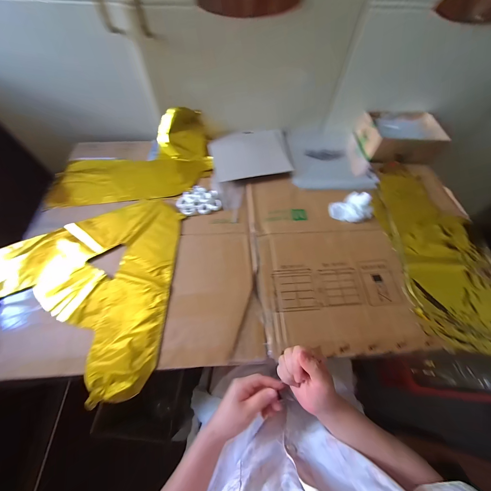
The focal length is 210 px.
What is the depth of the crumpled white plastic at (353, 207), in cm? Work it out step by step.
Endpoints: (328, 207), (372, 207)
True span ~ 10.1 cm
Span in the image = 372 - 328 = 44 px
Depth = focal length * true span / span in the image = 210 * 10.1 / 44 = 48.2 cm
